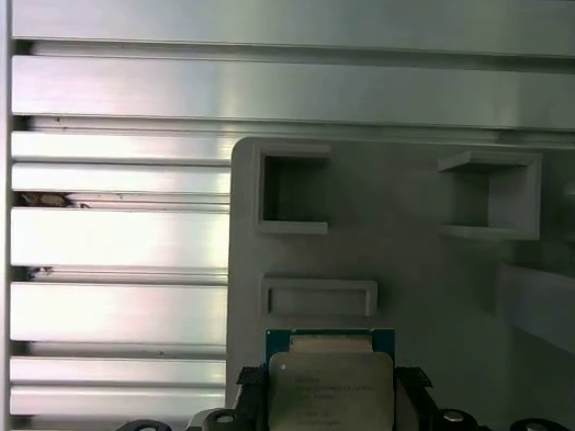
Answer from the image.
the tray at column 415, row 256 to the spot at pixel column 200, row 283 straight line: 4.5 in
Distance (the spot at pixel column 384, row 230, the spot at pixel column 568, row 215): 3.8 in
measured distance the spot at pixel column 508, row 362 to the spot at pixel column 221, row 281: 6.2 in
